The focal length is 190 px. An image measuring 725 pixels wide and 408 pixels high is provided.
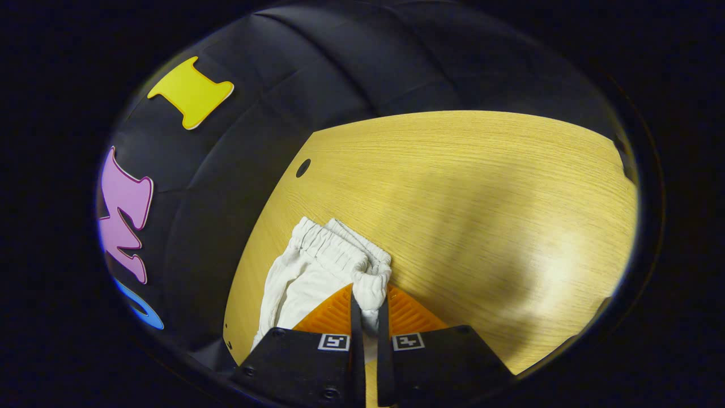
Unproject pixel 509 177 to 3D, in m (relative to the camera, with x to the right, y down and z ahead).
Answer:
(0.132, -0.032, 0.122)

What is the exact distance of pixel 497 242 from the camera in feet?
0.356

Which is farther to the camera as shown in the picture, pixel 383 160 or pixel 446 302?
pixel 383 160

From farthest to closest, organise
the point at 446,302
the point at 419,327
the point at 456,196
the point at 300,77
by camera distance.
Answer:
the point at 300,77 > the point at 456,196 > the point at 446,302 > the point at 419,327

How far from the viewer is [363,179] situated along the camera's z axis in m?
0.249

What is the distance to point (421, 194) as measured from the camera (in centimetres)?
17.7

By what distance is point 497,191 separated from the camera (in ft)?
0.413

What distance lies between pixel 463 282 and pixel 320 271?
14.4cm

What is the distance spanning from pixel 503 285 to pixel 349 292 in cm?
11.3

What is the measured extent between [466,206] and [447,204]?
0.018 metres

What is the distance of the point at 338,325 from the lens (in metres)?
0.075

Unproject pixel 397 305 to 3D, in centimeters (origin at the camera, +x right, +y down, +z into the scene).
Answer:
(2.1, 6.7, 9.5)

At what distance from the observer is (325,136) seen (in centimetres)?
46.2

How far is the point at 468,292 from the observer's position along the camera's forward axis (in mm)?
104

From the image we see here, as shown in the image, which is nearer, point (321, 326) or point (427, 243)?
point (321, 326)

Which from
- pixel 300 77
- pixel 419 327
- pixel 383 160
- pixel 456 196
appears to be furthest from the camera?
pixel 300 77

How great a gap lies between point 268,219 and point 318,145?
25.7 cm

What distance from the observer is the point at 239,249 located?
467 millimetres

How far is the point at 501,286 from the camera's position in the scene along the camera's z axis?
3.51 inches

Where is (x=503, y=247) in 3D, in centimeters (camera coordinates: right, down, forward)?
(10.5, 3.3, 10.3)

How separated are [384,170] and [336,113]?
0.477m

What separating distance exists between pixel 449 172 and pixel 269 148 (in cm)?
50.0

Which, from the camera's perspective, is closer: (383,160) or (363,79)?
(383,160)
